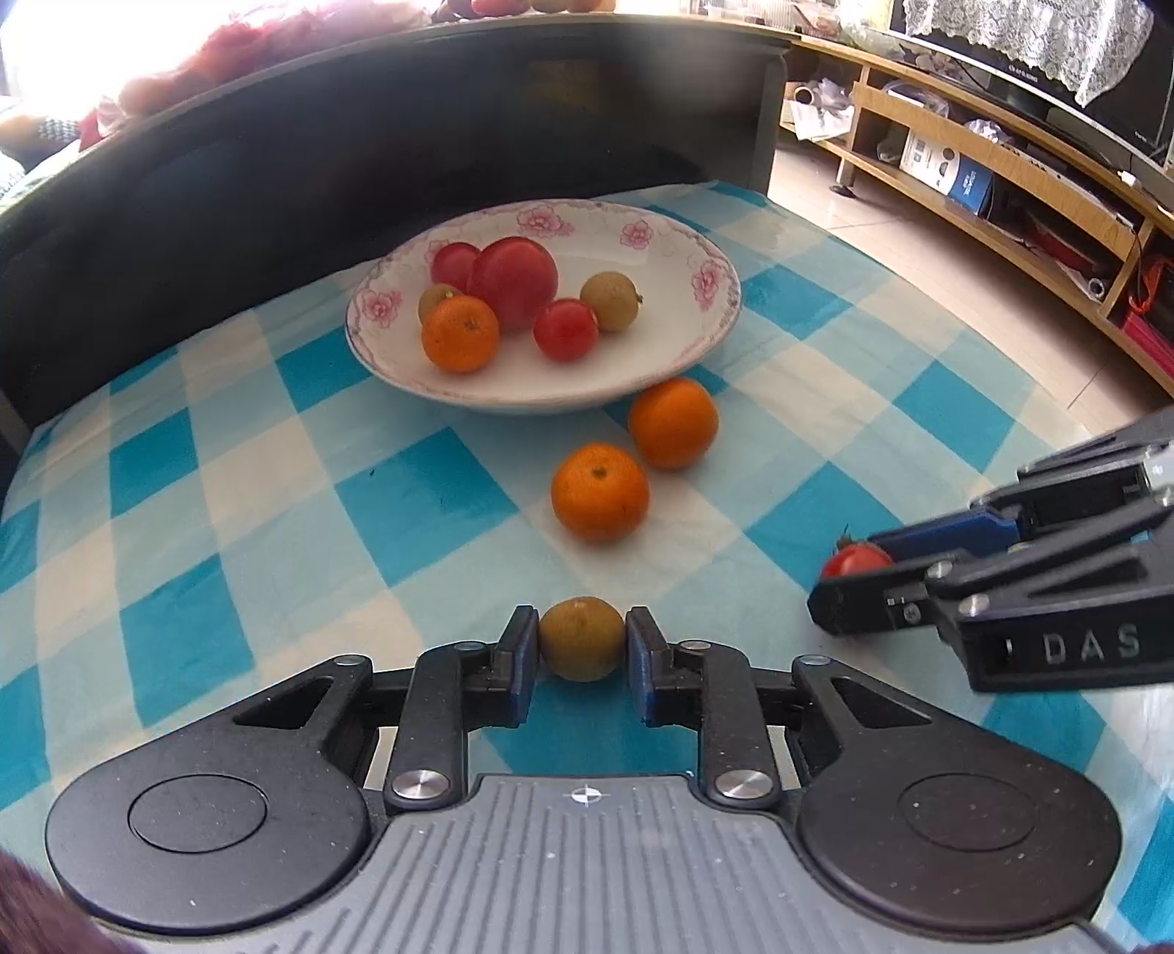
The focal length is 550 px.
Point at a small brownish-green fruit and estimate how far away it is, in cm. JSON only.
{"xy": [581, 636], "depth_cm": 13.9}
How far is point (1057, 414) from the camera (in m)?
0.218
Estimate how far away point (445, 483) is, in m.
0.204
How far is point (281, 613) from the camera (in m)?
0.166
